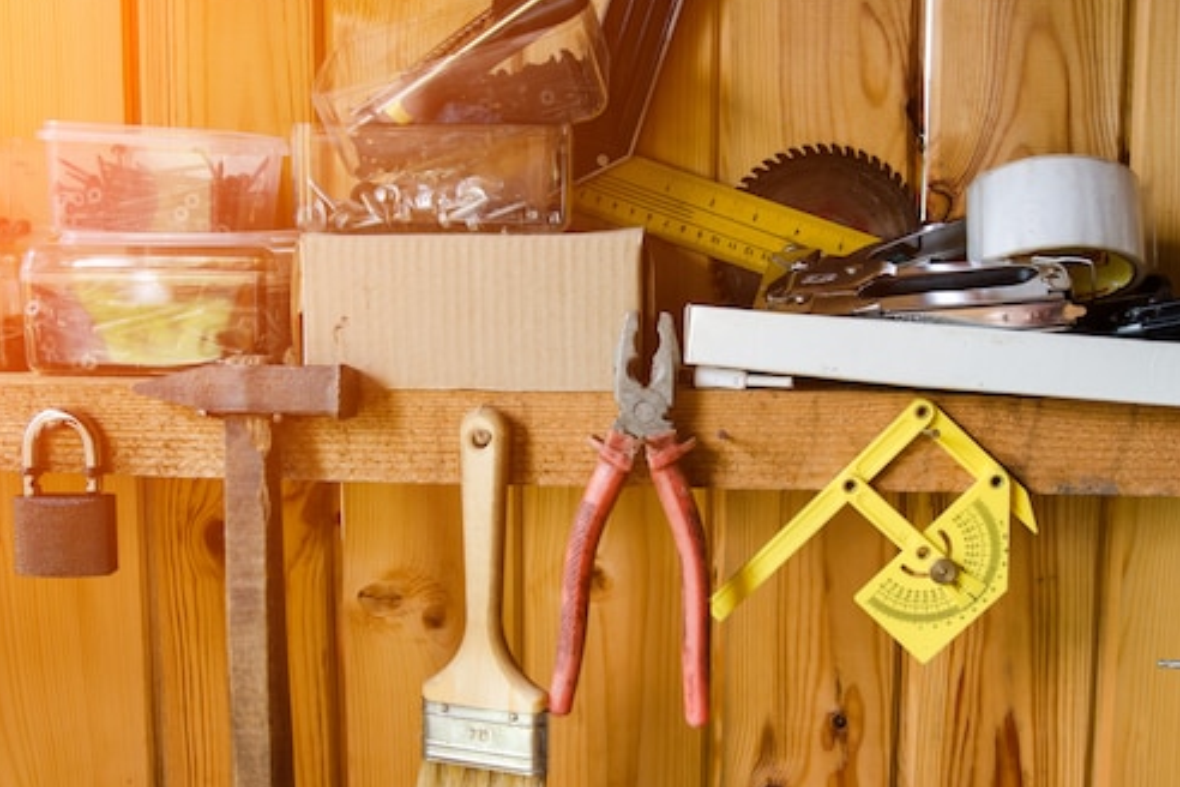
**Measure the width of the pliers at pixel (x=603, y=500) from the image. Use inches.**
2.4 in

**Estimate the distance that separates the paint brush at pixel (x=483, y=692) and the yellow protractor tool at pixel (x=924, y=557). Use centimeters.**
25.2 cm

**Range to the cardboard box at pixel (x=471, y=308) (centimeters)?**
59.0 cm

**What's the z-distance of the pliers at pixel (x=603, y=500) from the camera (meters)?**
0.572 m

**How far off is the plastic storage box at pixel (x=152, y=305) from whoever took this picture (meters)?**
0.613 m

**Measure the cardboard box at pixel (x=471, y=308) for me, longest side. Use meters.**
0.183 m

